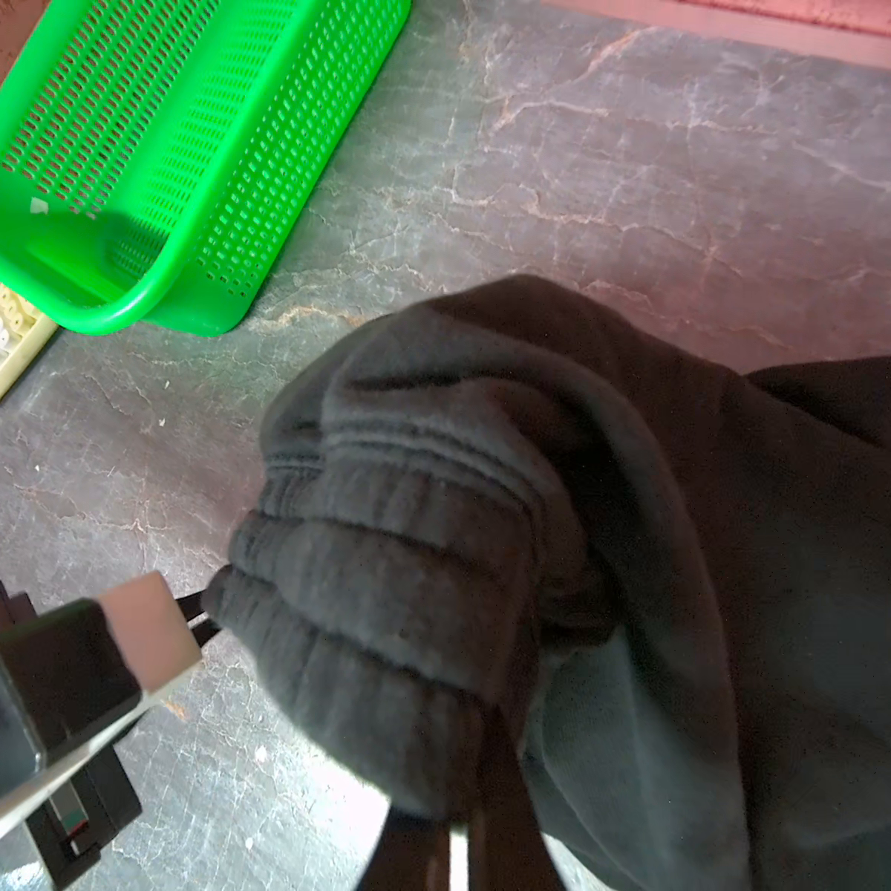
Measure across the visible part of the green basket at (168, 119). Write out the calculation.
Actual size ≈ 25.2 cm
Opposite edges: (25, 47), (305, 201)
Apparent size = √((305 − 25)² + (201 − 47)²) = 320 px
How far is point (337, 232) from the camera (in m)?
0.372
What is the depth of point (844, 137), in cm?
26.9
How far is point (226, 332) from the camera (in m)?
0.386
